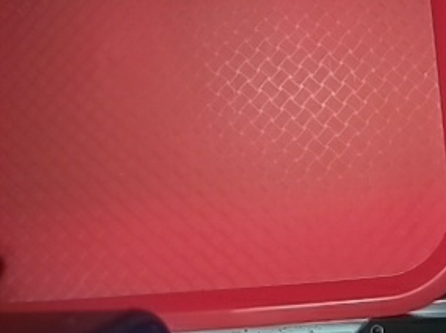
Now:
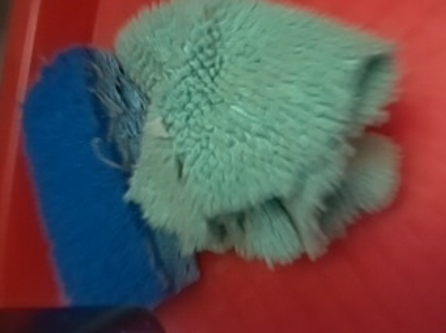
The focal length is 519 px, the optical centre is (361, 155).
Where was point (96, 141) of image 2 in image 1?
out of view
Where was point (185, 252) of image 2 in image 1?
out of view
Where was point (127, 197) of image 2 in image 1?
out of view
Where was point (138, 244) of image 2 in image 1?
out of view
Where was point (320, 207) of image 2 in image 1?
out of view
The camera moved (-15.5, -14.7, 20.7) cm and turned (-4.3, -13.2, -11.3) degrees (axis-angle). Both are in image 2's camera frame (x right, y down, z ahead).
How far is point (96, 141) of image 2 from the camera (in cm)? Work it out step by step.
In image 1: out of view, so can't triangulate
Depth ≈ 12.4 cm
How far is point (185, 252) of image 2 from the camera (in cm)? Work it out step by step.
In image 1: out of view, so can't triangulate
Depth ≈ 12.3 cm
